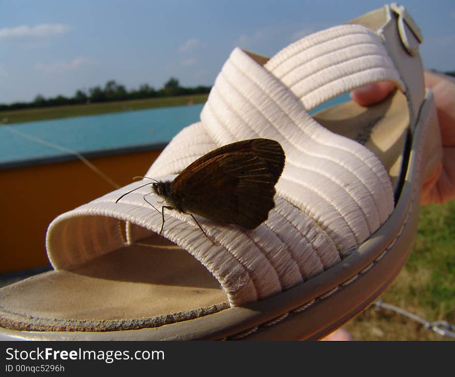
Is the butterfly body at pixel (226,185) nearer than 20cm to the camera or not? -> yes
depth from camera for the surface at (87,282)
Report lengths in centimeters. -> roughly 14.3cm
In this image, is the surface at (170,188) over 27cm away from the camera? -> no
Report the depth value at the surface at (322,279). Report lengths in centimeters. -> roughly 13.0cm
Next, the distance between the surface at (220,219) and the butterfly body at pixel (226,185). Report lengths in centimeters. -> roughly 0.7cm
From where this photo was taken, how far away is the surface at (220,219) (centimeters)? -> roughly 12.6cm
